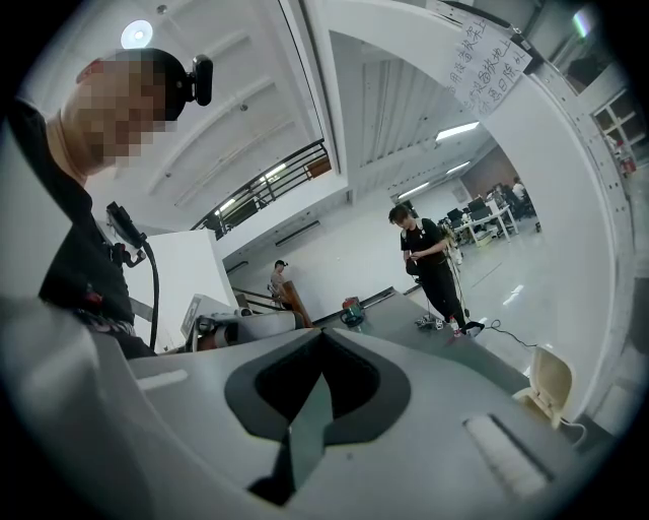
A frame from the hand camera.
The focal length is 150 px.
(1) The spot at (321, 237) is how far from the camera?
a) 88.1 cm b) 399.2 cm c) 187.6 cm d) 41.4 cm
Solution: b)
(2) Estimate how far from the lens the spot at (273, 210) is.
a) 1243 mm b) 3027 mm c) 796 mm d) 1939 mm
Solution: b)
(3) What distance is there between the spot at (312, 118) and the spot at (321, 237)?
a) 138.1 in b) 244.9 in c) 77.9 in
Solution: a)
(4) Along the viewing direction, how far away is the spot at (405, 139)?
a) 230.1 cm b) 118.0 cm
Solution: a)
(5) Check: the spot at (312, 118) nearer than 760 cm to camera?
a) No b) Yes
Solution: b)
